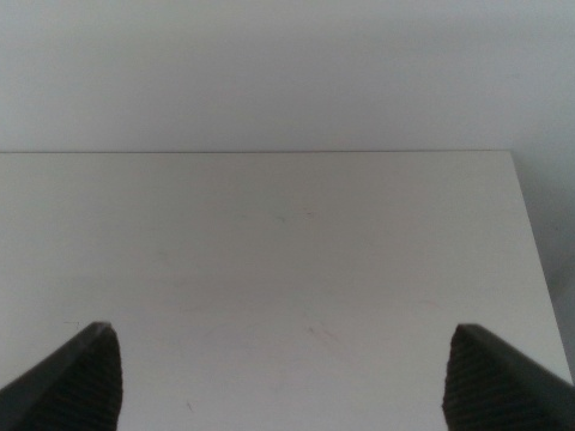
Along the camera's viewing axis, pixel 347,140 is 64.3 cm out.
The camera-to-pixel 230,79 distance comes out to 57.2 cm.
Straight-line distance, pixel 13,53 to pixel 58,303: 26.3 cm.
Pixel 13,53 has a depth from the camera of 54.9 cm.
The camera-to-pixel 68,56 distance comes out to 55.1 cm.
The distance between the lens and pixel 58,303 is 53.8 cm.
